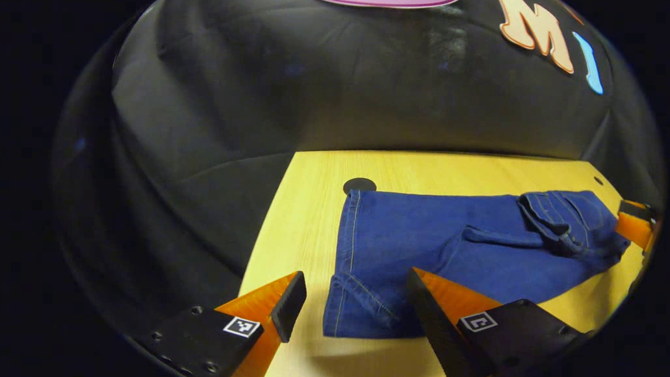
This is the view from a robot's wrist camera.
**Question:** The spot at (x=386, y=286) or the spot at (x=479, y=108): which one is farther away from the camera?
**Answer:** the spot at (x=479, y=108)

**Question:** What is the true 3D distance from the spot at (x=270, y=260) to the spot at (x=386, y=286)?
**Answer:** 0.147 m

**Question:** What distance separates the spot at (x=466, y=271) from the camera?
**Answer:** 0.185 m

